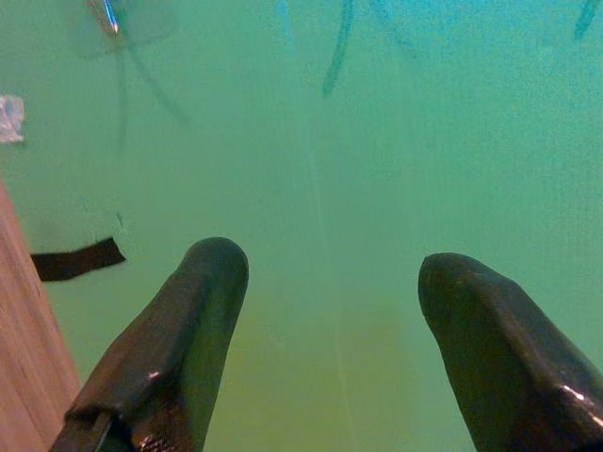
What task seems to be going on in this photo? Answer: Unclear; the gripper is open and empty
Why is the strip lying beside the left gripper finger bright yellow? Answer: It isn't yellow; the strip there is black.
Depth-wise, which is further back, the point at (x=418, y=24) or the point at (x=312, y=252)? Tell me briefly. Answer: the point at (x=312, y=252)
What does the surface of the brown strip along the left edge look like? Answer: It has a wood-like look with faint streaks running along it.
